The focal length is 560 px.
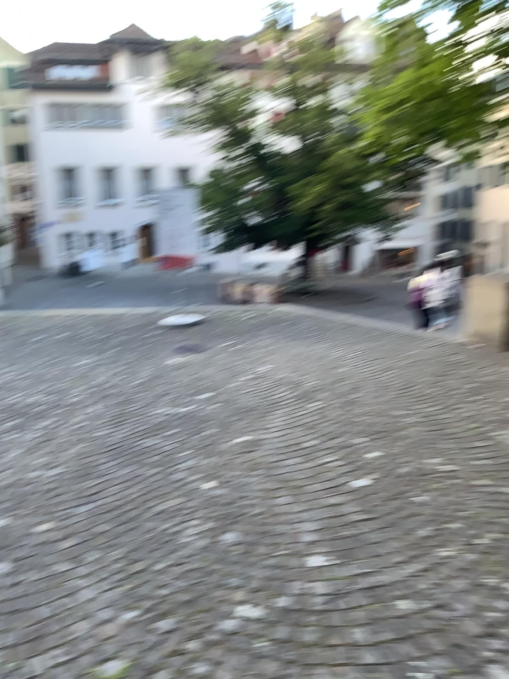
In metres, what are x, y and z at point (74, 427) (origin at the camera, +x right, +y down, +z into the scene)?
(-1.39, 0.74, 4.36)

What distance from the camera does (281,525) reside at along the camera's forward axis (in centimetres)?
267

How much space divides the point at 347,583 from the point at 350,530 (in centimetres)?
44

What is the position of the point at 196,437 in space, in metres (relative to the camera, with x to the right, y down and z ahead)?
(-0.41, 0.75, 4.01)

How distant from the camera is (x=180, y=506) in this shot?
9.57ft

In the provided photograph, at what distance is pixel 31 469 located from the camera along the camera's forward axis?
3512 millimetres

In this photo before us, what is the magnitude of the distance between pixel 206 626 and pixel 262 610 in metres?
0.21

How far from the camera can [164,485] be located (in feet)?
10.5

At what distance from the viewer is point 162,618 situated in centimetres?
199

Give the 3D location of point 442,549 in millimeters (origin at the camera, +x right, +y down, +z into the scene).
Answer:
(812, 930, 2410)

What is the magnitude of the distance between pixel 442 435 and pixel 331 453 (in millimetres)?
877

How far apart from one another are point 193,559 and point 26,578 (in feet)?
2.22

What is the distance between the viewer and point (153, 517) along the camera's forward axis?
2.81 m

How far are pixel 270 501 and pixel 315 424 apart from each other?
136 centimetres

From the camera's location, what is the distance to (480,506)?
282cm

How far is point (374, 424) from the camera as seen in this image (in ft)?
13.8

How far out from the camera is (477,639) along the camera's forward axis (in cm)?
185
